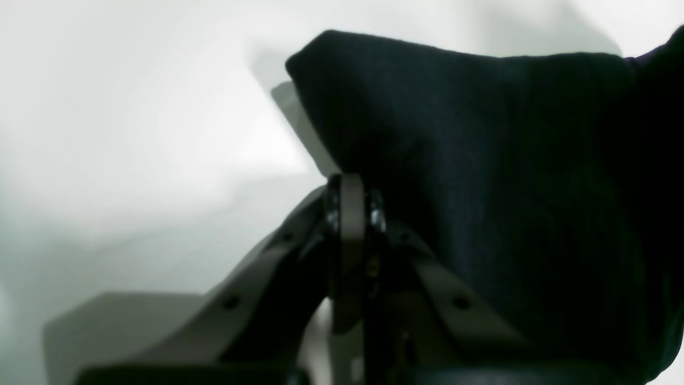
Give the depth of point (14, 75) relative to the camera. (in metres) 0.105 metres.
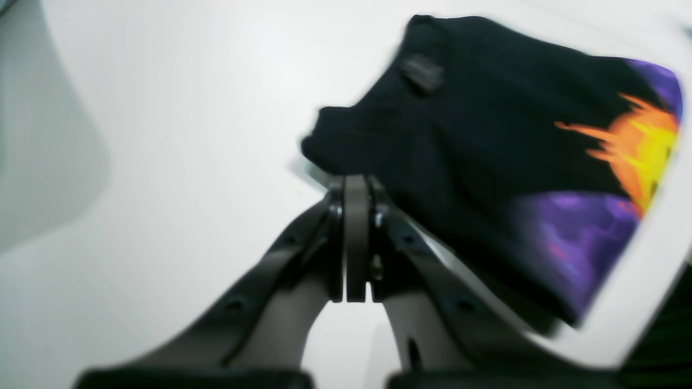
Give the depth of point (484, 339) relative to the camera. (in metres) 0.054 metres.
